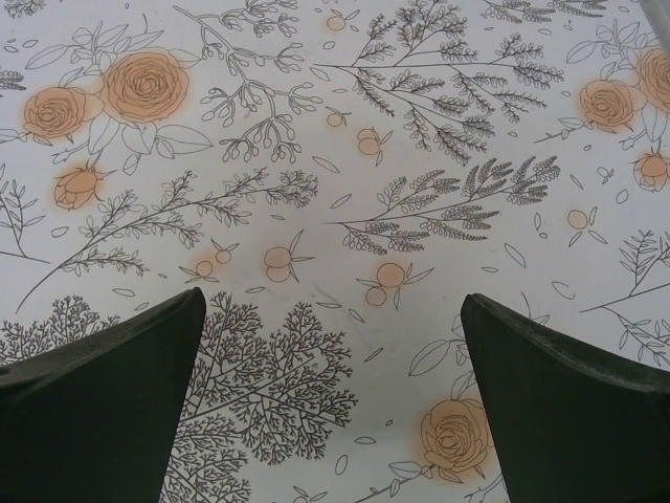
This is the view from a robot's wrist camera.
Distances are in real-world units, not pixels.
The spot at pixel column 59, row 324 and the spot at pixel column 500, row 333 sit about 16cm from each other.
From where the picture was taken, the spot at pixel column 362, row 151 is about 19cm away.
A straight line from the spot at pixel column 397, row 311 to the spot at pixel column 362, row 151 would be 7cm long.
As for the spot at pixel column 437, row 311 and the spot at pixel column 240, row 25, the farther away is the spot at pixel column 240, row 25.
In camera coordinates, the spot at pixel column 59, row 324 has a depth of 16cm.
